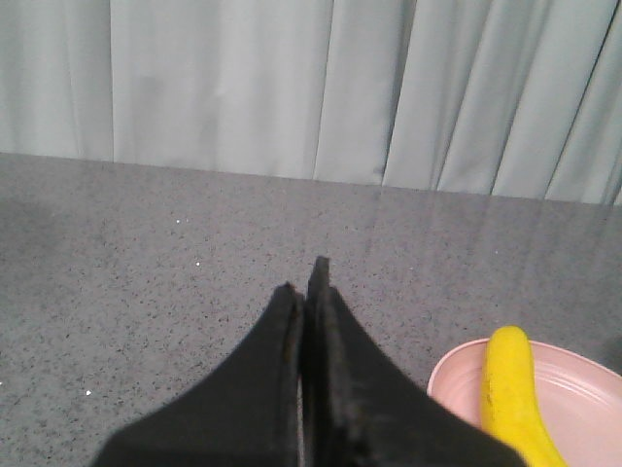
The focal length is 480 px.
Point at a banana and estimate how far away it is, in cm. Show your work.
Position in the image: (510, 389)
Edges: (481, 413), (536, 396)
Size in the image = √((536 - 481)² + (413 - 396)²) = 58 px
Real size ≈ 4.1 cm
Depth = focal length · real size / size in the image = 480 · 4.1 / 58 = 33.9 cm
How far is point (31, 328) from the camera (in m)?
0.411
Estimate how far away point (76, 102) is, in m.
0.712
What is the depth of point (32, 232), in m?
0.547
